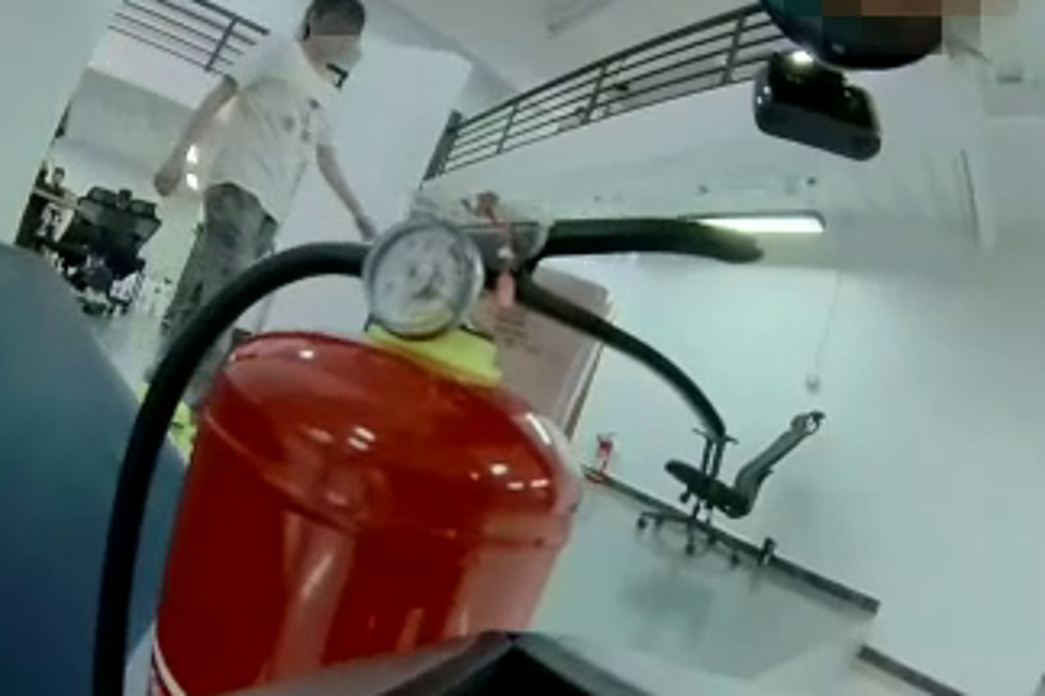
Do you know how wide the pressure gauge at pixel 424,272 is?
(1) 3.4 cm
(2) 7.2 cm
(3) 1.6 cm
1
Distance from the pressure gauge at pixel 424,272 to the red cylinder at pixel 372,501?
(1) 18.1 cm
(2) 11.0 cm
(3) 4.1 cm
(4) 6.7 cm
4
Please report the distance between the lens and the pressure gauge at pixel 424,272.
(1) 69.2 cm
(2) 40.2 cm
(3) 13.6 cm
(4) 23.4 cm
3
How far away from the viewer does the red cylinder at pixel 372,501 sit?
(1) 5.6 cm
(2) 19.1 cm
(3) 3.0 cm
(4) 10.3 cm
4
